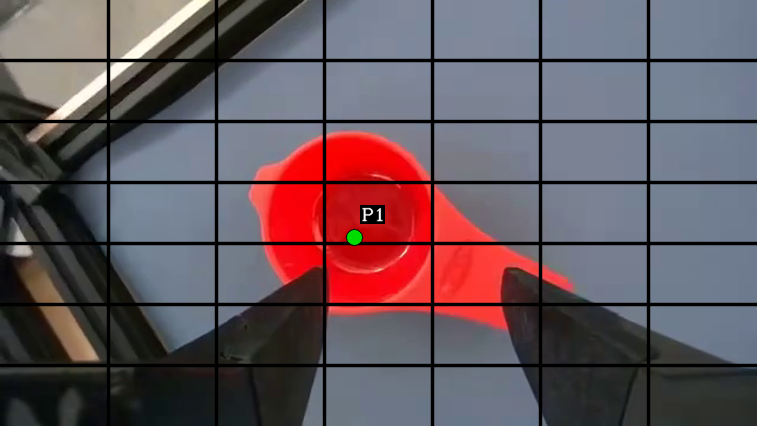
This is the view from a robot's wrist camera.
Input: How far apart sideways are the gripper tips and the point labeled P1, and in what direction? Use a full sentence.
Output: The TCP must translate sideways to align with the point labeled P1, by 0.024 metres left.
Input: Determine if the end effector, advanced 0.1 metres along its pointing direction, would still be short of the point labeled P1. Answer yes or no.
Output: No
